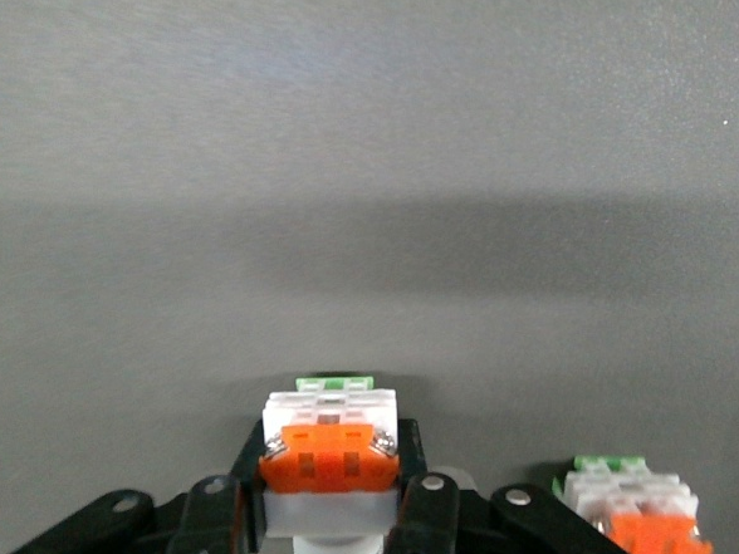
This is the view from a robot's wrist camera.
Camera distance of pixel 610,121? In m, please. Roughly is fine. 0.14 m
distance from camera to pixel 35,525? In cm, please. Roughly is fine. 18 cm
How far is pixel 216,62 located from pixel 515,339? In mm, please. 123 mm
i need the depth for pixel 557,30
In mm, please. 134 mm
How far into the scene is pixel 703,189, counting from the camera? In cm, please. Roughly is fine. 14 cm
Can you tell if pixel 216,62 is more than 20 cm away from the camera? no
